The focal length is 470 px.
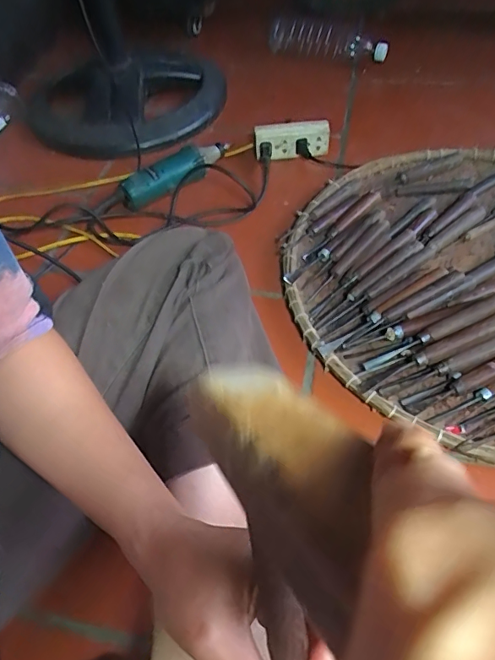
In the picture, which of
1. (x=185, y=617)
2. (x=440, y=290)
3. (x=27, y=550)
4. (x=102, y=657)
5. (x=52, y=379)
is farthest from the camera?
(x=440, y=290)

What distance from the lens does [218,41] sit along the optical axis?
4.304 feet

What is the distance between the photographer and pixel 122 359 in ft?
1.385

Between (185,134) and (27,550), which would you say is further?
(185,134)

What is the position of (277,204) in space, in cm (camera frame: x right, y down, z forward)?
(4.9, -20.5, 77.2)

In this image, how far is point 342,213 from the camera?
0.712 m

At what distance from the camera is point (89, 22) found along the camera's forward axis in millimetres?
819

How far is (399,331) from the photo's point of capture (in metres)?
0.543

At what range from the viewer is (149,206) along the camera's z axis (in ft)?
2.461

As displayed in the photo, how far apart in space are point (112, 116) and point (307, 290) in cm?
54.6

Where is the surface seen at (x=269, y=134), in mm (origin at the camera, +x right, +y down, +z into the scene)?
(39, -339, 819)

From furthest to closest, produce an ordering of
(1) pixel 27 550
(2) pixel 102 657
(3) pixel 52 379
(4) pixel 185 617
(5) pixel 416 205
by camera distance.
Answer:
(5) pixel 416 205, (2) pixel 102 657, (1) pixel 27 550, (3) pixel 52 379, (4) pixel 185 617

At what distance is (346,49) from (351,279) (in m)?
0.697

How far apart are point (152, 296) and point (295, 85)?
36.28 inches

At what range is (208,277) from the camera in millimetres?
468

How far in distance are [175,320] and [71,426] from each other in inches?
6.14

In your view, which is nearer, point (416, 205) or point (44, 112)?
point (416, 205)

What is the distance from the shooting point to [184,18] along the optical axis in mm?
1150

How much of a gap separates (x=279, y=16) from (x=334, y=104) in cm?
26.3

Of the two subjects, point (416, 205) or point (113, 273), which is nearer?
point (113, 273)

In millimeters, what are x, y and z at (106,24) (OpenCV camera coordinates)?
(-259, -560, 866)

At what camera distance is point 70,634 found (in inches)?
16.20

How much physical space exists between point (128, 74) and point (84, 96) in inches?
3.95
